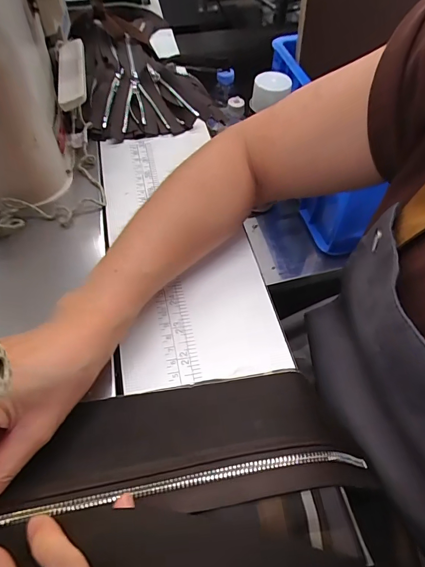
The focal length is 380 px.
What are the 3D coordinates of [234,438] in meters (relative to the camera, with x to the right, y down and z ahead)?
(0.013, 0.093, 0.223)

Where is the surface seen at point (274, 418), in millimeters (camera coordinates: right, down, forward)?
(39, 85, 234)

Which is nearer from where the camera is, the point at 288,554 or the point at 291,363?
the point at 288,554

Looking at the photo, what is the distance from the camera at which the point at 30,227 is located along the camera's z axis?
33.1cm

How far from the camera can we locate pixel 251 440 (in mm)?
222

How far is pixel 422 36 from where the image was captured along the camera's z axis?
22.0cm

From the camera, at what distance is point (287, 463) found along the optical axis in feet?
0.711

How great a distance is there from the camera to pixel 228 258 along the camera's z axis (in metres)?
0.322

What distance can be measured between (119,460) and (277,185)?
0.758ft

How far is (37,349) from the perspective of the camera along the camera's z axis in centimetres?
21.0

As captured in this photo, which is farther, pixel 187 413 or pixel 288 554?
pixel 187 413

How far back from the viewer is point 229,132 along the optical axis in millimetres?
320

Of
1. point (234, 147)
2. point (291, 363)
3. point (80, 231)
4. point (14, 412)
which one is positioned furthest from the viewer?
point (80, 231)

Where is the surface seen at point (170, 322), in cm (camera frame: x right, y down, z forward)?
(-3.1, 2.9, 28.1)

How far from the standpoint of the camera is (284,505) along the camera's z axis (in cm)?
20.3

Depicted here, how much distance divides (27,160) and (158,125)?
0.508ft

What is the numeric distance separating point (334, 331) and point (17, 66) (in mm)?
330

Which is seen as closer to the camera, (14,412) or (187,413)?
(14,412)

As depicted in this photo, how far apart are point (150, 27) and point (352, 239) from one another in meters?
0.463

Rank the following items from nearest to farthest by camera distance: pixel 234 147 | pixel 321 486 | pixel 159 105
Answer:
pixel 321 486 → pixel 234 147 → pixel 159 105

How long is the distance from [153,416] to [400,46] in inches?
10.45

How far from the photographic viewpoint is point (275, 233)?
691mm

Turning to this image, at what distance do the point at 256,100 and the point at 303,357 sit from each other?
46.0 cm
